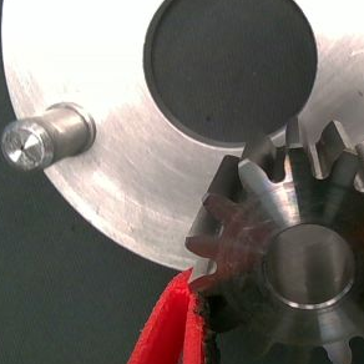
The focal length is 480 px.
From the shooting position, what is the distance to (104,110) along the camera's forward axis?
0.147 meters

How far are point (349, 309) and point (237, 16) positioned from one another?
90mm

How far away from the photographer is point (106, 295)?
17.1 cm

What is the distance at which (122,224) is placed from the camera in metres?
0.156

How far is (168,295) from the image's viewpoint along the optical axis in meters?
0.088

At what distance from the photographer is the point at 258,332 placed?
82 millimetres

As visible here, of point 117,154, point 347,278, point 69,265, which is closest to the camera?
point 347,278

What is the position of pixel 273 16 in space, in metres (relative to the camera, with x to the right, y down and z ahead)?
(0.026, -0.047, 0.133)

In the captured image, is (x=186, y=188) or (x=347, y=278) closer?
(x=347, y=278)

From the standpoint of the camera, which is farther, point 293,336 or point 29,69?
point 29,69

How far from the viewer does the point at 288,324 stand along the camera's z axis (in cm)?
8.1

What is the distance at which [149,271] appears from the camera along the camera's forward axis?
16.4 cm

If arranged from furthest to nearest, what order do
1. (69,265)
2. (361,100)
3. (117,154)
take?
(69,265) → (117,154) → (361,100)

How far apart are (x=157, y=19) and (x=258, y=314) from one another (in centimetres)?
9.3

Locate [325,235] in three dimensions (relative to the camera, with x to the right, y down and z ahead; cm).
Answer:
(2.4, 0.9, 7.7)

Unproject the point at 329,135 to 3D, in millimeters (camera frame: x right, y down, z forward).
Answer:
(29, -9, 90)

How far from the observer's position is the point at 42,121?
131 millimetres

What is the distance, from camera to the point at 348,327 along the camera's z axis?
8.0cm

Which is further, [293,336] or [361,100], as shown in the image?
[361,100]

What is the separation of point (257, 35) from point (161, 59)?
3.0 cm

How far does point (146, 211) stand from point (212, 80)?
0.045 m

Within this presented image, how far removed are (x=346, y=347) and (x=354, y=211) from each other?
0.026 metres

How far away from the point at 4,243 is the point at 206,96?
0.086 m
